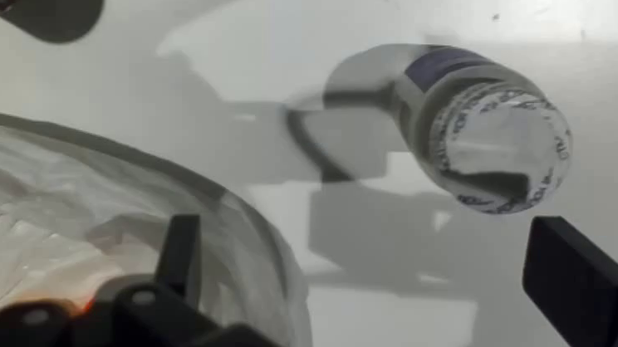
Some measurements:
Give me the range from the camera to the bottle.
Roughly 19.3 cm.
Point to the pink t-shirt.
I can't see the pink t-shirt here.
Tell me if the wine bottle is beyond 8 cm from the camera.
I don't see any wine bottle in this image.
